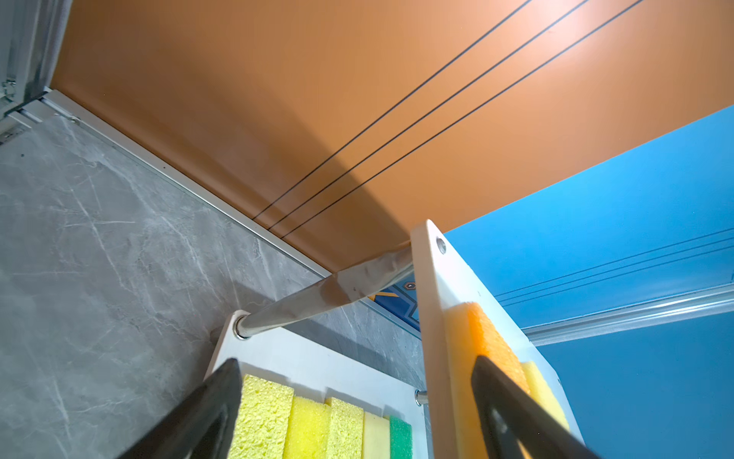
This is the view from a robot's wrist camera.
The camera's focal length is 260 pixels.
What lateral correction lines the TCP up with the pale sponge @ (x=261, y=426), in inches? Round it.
4 to the left
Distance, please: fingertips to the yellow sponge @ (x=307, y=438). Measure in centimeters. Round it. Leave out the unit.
32
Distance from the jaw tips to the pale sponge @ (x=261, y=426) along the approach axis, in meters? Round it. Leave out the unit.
0.11
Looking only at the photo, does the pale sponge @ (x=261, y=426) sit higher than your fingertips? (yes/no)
no
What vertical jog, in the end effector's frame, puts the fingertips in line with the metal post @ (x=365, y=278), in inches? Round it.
2 down
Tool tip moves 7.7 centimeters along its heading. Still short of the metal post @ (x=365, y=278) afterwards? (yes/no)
yes
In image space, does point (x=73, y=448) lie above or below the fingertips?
below
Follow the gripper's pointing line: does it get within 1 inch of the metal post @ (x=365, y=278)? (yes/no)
no
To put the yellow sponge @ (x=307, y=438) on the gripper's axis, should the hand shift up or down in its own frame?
down
